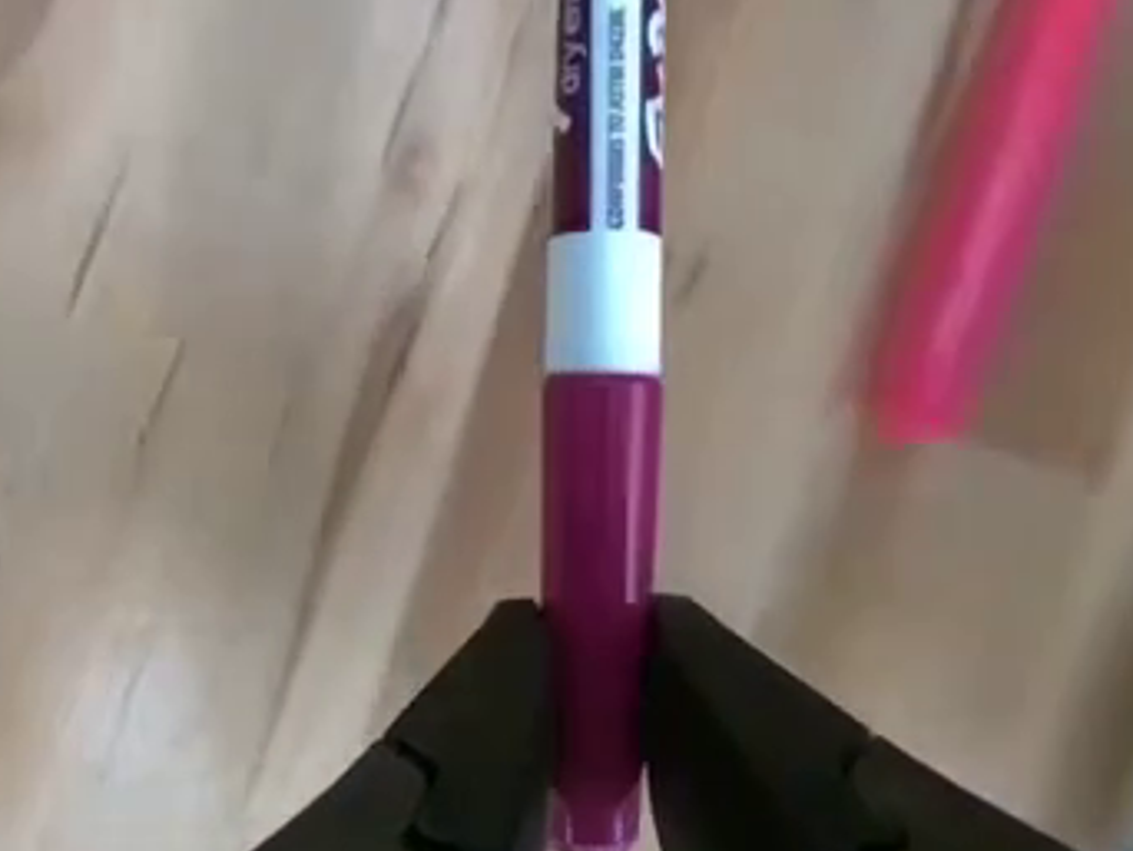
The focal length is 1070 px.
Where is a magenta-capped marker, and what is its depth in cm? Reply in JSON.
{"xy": [604, 359], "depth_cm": 9.8}
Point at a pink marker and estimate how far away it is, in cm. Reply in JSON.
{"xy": [1012, 160], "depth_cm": 13.4}
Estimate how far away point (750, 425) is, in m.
0.136
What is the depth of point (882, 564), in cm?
14.1
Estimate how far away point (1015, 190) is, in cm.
13.4
